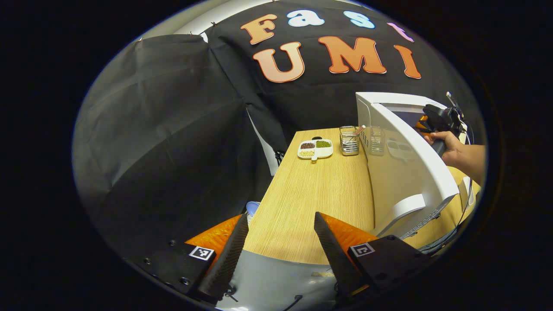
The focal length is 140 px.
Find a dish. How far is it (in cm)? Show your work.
Location: (315, 149)
Edge pixels: (296, 153), (333, 146)
Size in the image = √((333 − 296)² + (153 − 146)²) = 38 px
Actual size ≈ 18.0 cm
Depth = focal length × actual size ÷ size in the image = 140 × 18.0 ÷ 38 = 66.3 cm
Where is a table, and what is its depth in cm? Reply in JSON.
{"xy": [315, 198], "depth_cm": 40.4}
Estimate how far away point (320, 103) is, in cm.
77.7
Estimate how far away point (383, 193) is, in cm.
24.0
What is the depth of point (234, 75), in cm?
74.4
